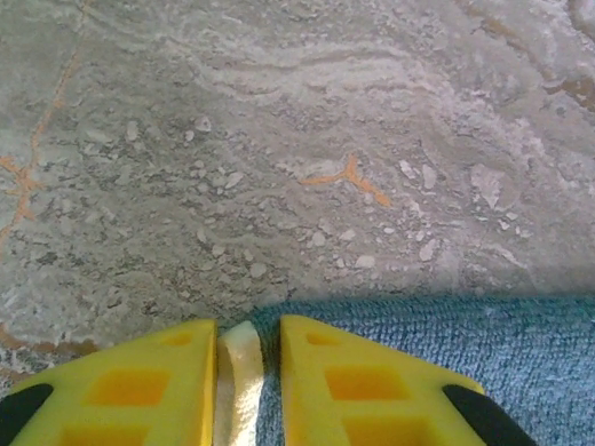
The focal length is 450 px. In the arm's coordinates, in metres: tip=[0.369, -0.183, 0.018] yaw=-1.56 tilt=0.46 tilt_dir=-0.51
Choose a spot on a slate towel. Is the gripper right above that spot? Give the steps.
Slate towel: pixel (531, 349)
Spot straight below the gripper: (247, 341)
Error right in the picture: about 0.066 m
Error up in the picture: about -0.007 m
Picture right, in the arm's axes = (cos(yaw), sin(yaw)) = (cos(-1.56), sin(-1.56)) = (0.011, -1.000)
Picture up, in the arm's axes = (-sin(yaw), cos(yaw)) = (1.000, 0.011)
Move = error right * picture right + error up * picture up = 0.066 * (0.011, -1.000) + (-0.007) * (1.000, 0.011) = (-0.006, -0.066) m
New position = tip + move = (0.369, -0.183) + (-0.006, -0.066) = (0.363, -0.249) m
Length of the move = sqrt((-0.006)^2 + (-0.066)^2) = 0.066 m
Lined up (within 0.02 m)? 0.066 >= 0.02, so no
